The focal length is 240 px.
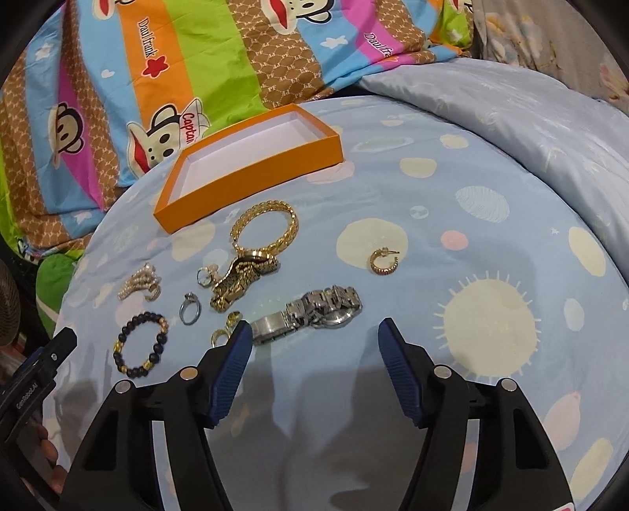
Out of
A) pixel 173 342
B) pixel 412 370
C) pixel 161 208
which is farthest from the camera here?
pixel 161 208

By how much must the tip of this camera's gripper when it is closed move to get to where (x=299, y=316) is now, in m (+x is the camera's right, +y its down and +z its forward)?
(-0.010, -0.008, 0.001)

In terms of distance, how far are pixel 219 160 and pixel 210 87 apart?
0.26 meters

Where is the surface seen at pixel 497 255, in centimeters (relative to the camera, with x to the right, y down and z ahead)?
(12.2, -0.6, 13.1)

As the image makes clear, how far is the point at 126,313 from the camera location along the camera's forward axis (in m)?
0.18

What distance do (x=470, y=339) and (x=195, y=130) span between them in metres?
0.59

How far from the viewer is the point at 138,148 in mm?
398

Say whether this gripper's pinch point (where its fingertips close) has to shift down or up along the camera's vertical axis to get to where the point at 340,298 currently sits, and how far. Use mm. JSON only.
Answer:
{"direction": "up", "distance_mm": 18}

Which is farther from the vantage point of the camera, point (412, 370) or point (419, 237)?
point (419, 237)

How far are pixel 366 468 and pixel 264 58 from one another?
673 mm

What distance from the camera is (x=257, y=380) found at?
0.12m

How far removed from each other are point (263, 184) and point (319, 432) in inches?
8.38

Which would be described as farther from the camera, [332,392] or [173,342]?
[173,342]

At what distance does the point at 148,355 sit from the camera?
0.14 meters

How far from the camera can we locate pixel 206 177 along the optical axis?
11.65 inches

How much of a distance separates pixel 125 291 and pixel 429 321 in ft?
0.87

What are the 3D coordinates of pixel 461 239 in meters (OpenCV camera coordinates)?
(0.099, -0.017, 0.145)

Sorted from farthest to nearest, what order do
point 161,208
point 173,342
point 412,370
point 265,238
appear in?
1. point 161,208
2. point 265,238
3. point 173,342
4. point 412,370

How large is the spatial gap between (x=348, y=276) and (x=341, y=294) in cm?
1.9

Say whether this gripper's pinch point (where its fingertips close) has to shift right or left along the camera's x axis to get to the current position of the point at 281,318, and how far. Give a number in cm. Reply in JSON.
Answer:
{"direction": "left", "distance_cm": 2.0}

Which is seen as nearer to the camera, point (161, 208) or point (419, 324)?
point (419, 324)

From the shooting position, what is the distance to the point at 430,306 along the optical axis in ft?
0.41

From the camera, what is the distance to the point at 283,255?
17.3 cm

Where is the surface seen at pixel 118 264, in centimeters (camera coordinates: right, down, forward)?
(-24.9, 0.0, 23.4)

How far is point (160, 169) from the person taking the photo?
39.3 cm

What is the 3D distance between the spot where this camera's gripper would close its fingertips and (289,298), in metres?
0.03

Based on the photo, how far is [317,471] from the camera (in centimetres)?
8.5
